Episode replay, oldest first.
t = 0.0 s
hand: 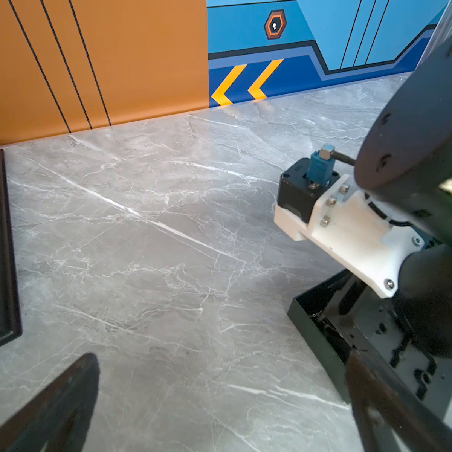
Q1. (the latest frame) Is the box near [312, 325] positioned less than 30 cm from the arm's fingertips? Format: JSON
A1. {"result": true}

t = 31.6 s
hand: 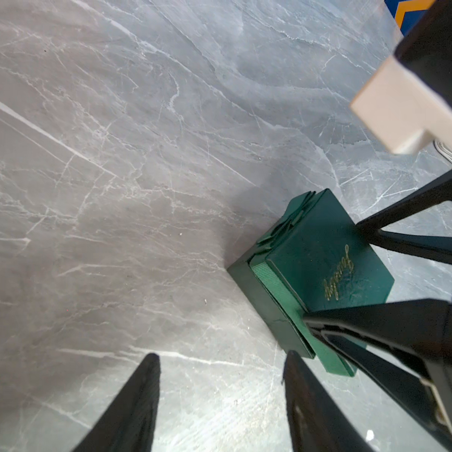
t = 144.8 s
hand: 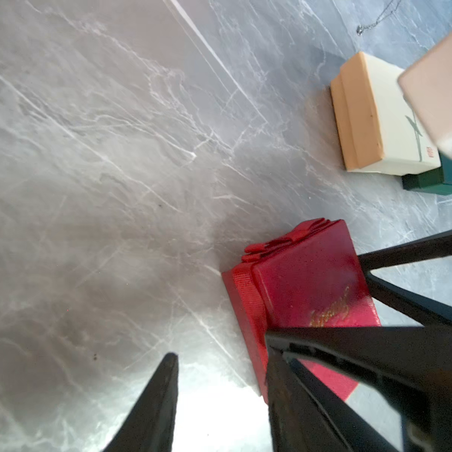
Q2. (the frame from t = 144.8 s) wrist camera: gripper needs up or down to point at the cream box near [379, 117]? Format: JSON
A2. {"result": "up"}

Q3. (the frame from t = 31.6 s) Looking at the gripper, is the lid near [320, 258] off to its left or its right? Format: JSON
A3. {"result": "right"}

